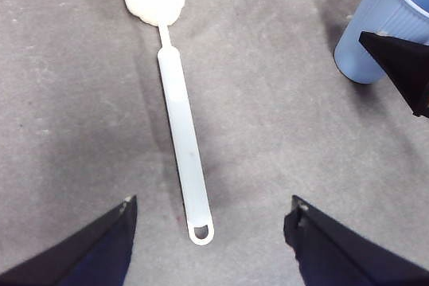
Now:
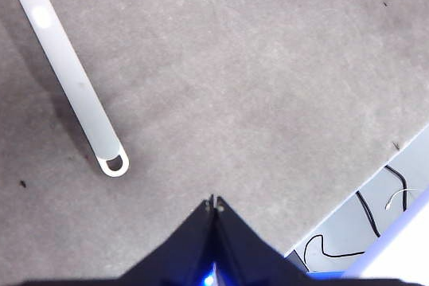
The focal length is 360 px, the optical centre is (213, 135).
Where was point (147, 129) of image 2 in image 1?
[236, 206]
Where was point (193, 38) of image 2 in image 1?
[294, 132]
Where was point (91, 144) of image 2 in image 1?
[185, 208]
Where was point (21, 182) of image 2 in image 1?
hidden
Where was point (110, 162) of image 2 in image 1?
[197, 229]
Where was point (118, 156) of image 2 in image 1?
[206, 226]
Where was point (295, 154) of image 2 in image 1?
hidden
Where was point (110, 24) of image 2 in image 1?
[225, 106]
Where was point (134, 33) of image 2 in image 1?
[244, 118]
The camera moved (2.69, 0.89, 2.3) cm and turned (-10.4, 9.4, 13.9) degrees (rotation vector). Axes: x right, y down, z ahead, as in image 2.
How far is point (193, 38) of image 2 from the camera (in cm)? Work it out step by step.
Match in image 1: (294, 132)
Lens distortion: small
Without the rotation = (294, 132) rotated by (10.4, -9.4, -13.9) degrees = (224, 55)
Disparity in x = 224 - 193 = 31 px
Pixels from centre = 224 - 213 = 11 px
Depth = (focal length * move right - pixels from centre * move ahead) / disparity = (360 * 2.69 - 11 * 2.3) / 31 = (968.4 - 25.3) / 31 = 943.1 / 31 = 30.4 cm
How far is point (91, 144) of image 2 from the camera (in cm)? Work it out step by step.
Match in image 1: (185, 208)
Lens distortion: small
Without the rotation = (185, 208) rotated by (10.4, -9.4, -13.9) degrees = (137, 155)
Disparity in x = 137 - 91 = 46 px
Pixels from centre = 137 - 213 = -76 px
Depth = (focal length * move right - pixels from centre * move ahead) / disparity = (360 * 2.69 - (-76) * 2.3) / 46 = (968.4 - (-174.8)) / 46 = 1143.2 / 46 = 24.9 cm
